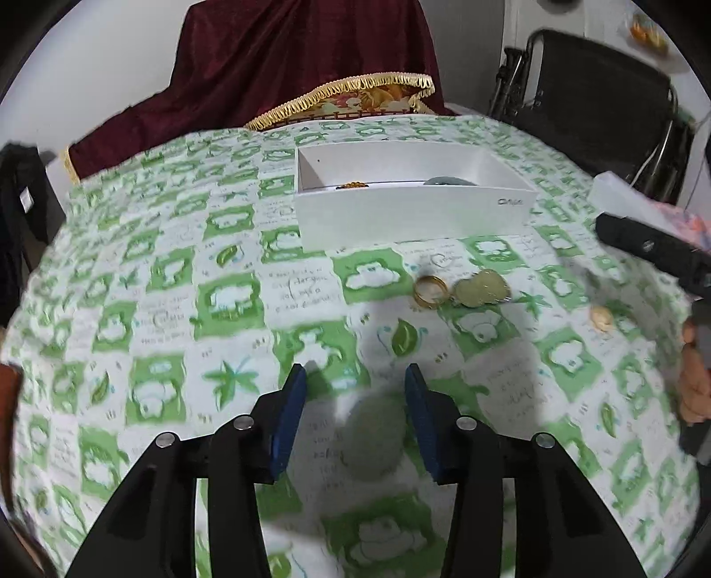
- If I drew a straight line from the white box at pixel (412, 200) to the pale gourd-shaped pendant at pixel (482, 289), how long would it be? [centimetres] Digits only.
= 7.3
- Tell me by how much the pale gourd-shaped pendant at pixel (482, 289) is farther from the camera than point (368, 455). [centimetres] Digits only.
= 6.0
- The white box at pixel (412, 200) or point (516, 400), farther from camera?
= white box at pixel (412, 200)
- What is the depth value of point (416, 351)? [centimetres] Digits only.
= 13.6
